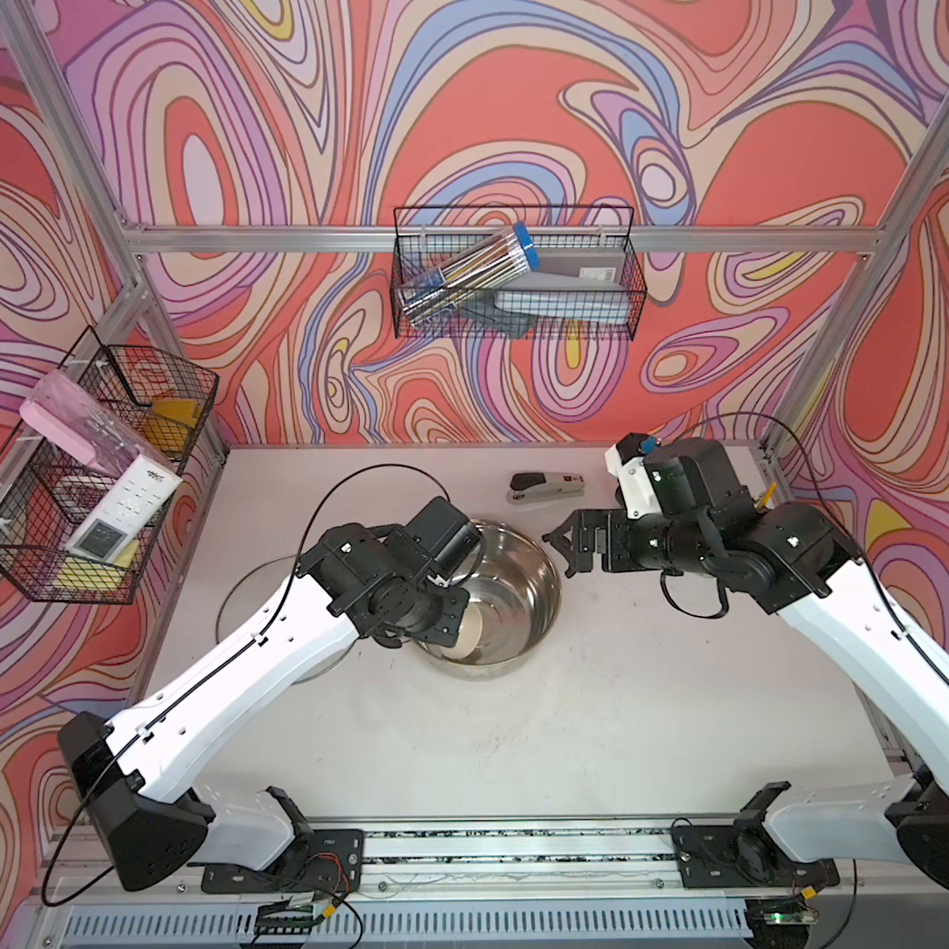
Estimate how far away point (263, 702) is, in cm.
43.8
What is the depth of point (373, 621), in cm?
47.0
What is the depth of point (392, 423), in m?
1.224
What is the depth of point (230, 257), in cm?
95.2
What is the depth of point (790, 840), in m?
0.626
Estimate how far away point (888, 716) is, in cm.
43.8
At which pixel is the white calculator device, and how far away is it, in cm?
(107, 531), 70.4 cm
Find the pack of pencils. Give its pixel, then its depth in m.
(512, 254), 0.791 m
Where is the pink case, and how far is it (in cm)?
(100, 432), 73.4 cm
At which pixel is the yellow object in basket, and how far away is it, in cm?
(168, 424), 79.0 cm
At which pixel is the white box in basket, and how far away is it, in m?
(580, 284), 0.900 m
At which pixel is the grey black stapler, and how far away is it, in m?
(524, 487), 1.103 m
